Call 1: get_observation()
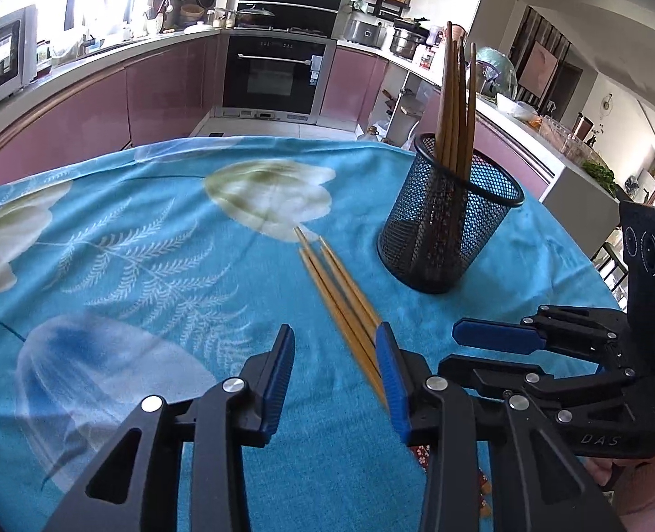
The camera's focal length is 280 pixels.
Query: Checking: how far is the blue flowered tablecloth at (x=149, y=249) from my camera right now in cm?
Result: 18 centimetres
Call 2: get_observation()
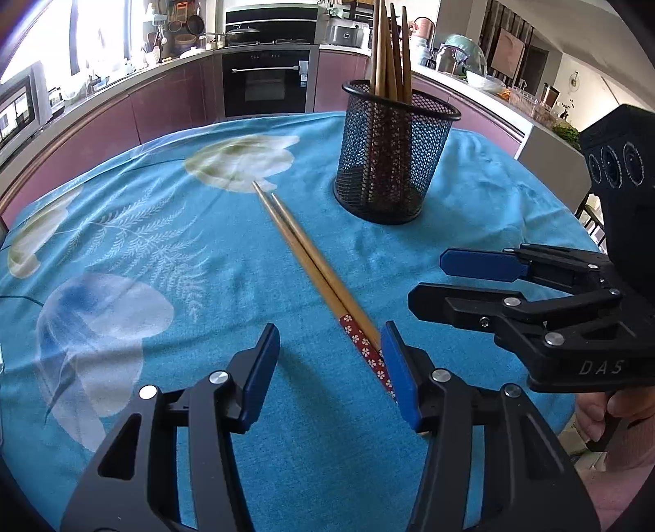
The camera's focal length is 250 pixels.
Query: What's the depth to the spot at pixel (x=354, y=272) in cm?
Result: 16 centimetres
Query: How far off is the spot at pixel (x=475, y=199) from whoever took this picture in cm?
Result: 24 centimetres
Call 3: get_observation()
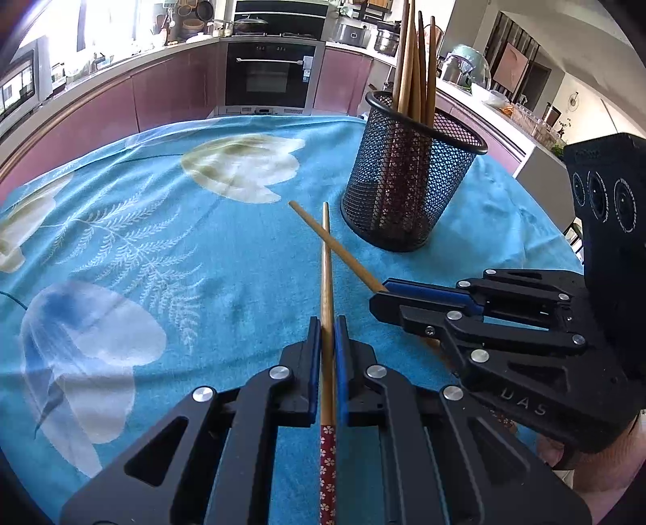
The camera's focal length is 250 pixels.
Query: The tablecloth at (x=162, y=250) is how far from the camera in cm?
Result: 14 centimetres
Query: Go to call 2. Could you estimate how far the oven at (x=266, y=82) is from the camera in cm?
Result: 173 centimetres
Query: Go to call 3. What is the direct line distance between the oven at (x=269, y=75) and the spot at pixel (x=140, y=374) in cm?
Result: 235 centimetres
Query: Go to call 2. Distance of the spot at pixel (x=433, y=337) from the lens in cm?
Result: 14 centimetres
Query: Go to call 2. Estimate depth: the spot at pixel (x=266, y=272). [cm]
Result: 16 centimetres
